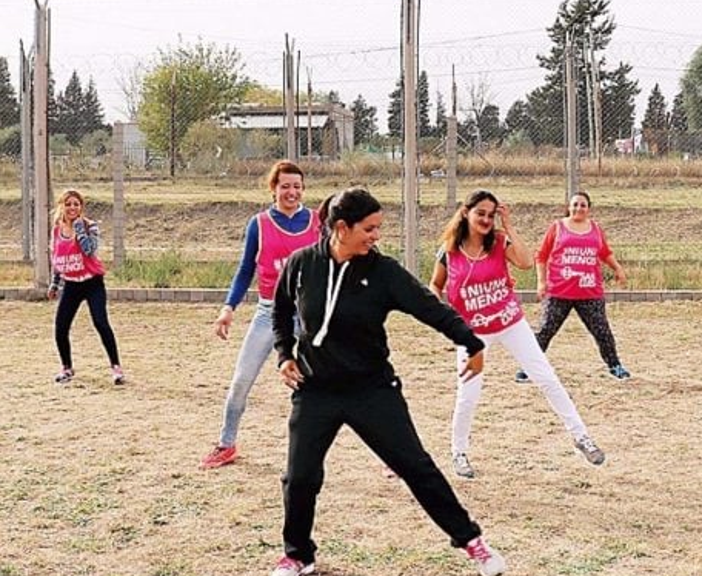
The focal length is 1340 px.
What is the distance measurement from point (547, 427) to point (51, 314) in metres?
7.84

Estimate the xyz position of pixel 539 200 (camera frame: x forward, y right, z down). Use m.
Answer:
(20.06, 2.85, -1.31)

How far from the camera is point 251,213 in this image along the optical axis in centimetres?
2386

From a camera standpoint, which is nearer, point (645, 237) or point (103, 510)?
point (103, 510)

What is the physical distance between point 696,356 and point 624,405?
94.2 inches

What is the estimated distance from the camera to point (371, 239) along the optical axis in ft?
17.5

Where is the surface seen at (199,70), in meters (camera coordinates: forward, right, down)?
(36.49, -4.14, -5.95)

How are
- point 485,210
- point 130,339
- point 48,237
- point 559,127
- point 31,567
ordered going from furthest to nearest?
1. point 559,127
2. point 48,237
3. point 130,339
4. point 485,210
5. point 31,567

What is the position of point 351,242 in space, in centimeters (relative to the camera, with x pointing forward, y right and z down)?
(529, 0, -18)

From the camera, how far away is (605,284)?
1562 cm

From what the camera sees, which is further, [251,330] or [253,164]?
[253,164]

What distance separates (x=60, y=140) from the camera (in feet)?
82.1

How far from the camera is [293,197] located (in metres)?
7.89

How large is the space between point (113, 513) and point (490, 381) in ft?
14.0

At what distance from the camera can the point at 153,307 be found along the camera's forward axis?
1552 cm

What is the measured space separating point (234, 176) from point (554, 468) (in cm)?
1653

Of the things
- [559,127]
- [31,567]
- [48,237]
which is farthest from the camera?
[559,127]

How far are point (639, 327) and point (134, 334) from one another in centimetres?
500

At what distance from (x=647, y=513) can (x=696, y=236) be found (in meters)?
16.1

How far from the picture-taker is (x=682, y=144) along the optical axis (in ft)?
70.6

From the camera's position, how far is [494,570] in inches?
214

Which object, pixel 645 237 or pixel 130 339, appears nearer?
pixel 130 339

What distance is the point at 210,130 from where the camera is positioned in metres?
27.0
